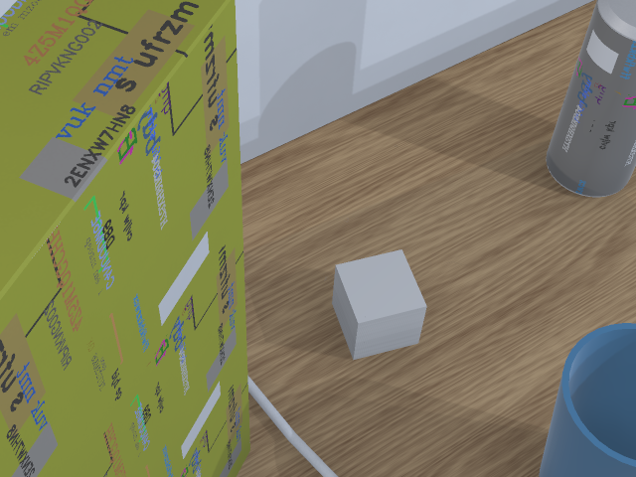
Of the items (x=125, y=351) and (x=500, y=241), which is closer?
(x=125, y=351)

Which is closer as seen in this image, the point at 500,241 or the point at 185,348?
the point at 185,348

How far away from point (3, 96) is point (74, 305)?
0.181 ft

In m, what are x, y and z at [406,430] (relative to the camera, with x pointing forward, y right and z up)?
(0.536, 0.046, -0.100)

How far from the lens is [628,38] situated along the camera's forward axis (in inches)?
20.84

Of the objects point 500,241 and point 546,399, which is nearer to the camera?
point 546,399

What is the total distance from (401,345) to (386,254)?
0.05 m

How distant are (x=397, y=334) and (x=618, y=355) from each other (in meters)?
0.12

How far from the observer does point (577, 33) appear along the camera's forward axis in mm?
721

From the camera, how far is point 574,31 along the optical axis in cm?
72.2

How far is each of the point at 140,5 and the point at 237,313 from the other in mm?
158

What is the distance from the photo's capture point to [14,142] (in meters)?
0.25

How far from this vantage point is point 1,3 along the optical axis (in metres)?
0.51

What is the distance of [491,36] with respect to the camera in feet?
2.58

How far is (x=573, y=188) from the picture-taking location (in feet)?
2.06

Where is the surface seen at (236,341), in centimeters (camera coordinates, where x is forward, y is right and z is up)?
(42.1, -3.4, -4.2)

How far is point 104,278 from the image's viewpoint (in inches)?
10.74
